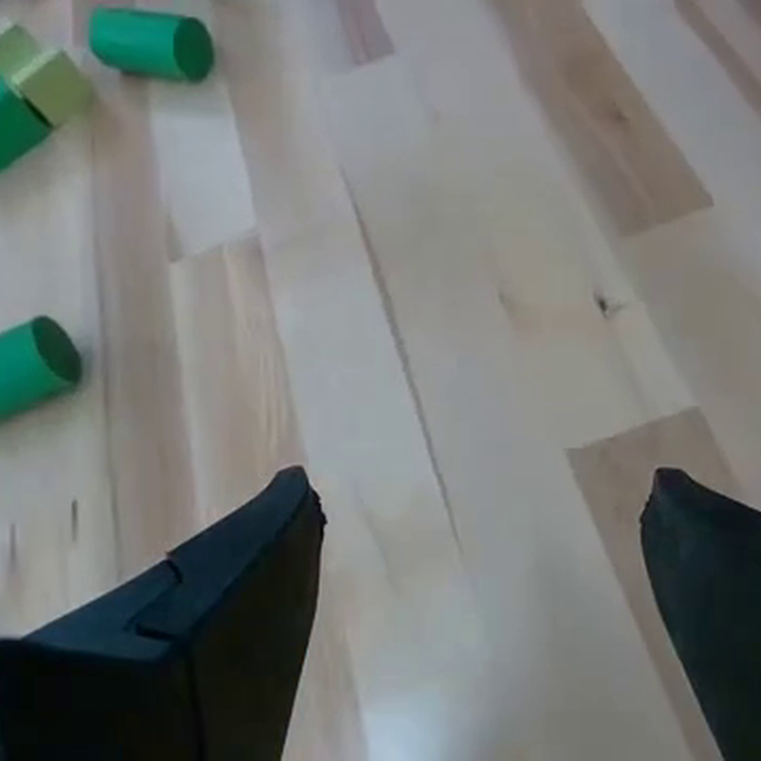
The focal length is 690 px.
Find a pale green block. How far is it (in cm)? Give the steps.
Location: (51, 83)
Edges: (33, 106), (77, 70)
Size in pixels = √((77 − 33)² + (106 − 70)²) = 57 px
Physical size ≈ 3.0 cm
Distance = focal length × physical size / size in pixels = 690 × 3.0 / 57 = 36.3 cm
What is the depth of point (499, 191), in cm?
28.5
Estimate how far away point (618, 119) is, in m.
0.288
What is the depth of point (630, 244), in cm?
25.9
